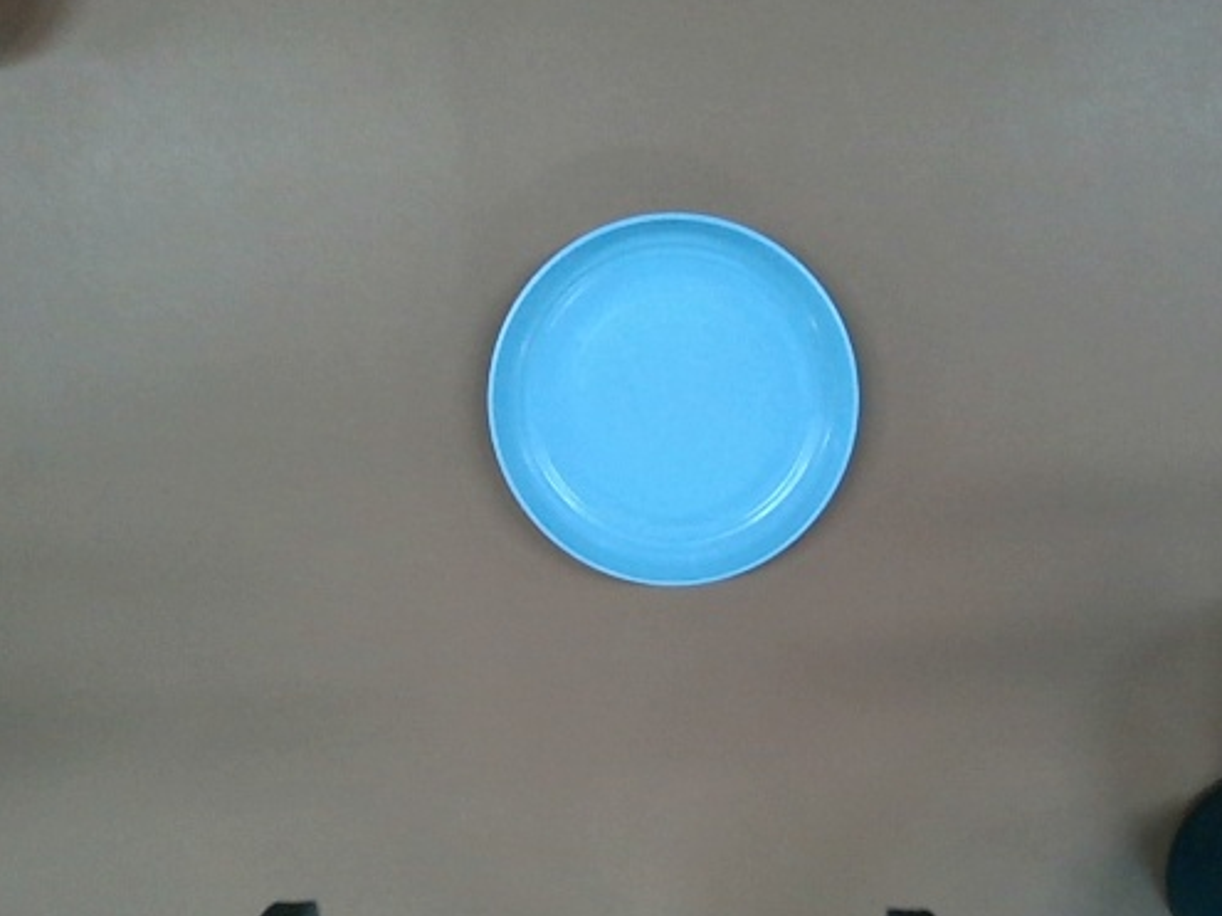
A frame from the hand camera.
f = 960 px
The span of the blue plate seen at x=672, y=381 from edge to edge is 19.9 cm.
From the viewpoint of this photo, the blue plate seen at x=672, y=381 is 52.5 cm away.
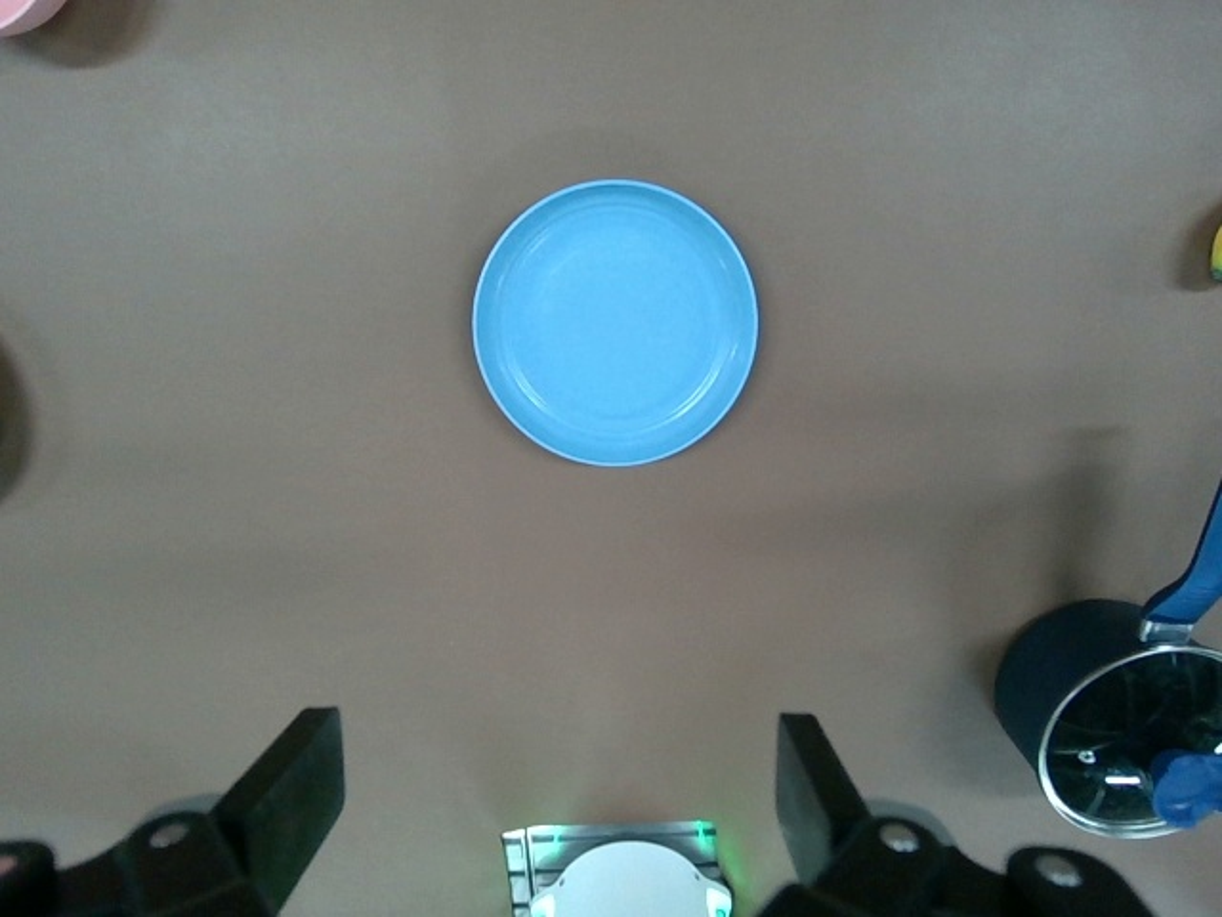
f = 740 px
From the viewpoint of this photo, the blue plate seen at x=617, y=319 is 53.0 cm away.
